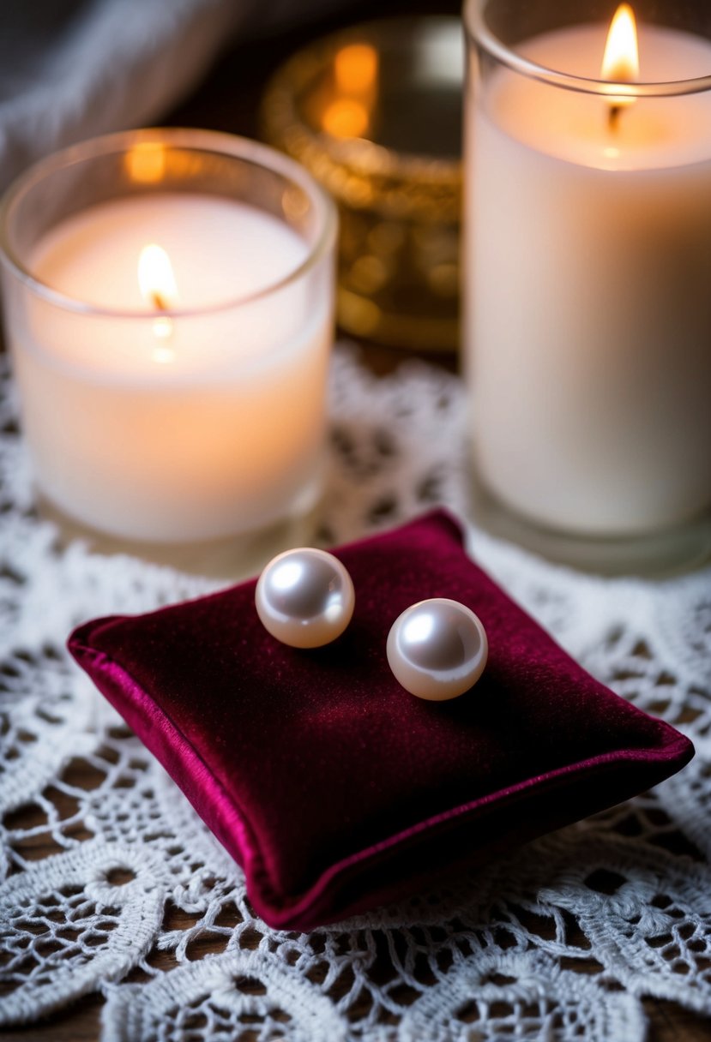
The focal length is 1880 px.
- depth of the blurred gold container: 0.287 m
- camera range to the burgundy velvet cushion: 0.216 m
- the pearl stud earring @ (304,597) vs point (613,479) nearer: The pearl stud earring @ (304,597)
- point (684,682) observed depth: 0.251 m
